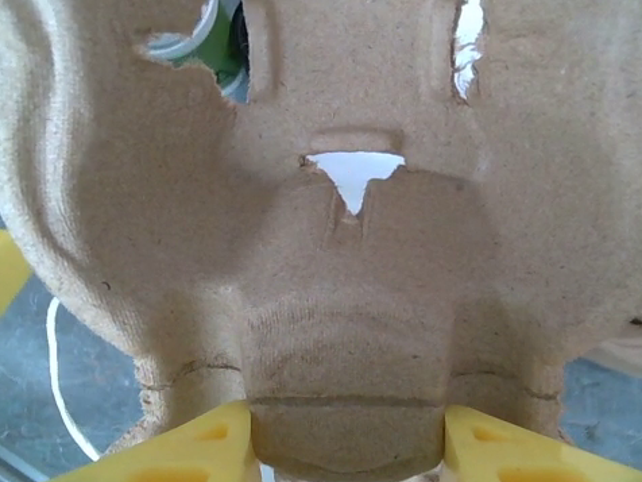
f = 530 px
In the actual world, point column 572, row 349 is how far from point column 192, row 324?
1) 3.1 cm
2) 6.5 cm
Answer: 2) 6.5 cm
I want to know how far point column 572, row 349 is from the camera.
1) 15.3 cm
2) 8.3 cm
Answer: 2) 8.3 cm
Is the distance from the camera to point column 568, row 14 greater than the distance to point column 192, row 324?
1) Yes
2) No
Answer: 2) No
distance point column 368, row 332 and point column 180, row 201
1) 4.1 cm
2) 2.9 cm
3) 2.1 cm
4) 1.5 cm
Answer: 1) 4.1 cm
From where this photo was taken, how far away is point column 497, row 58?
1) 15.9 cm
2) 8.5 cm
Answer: 2) 8.5 cm
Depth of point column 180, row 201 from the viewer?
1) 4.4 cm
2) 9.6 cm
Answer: 2) 9.6 cm
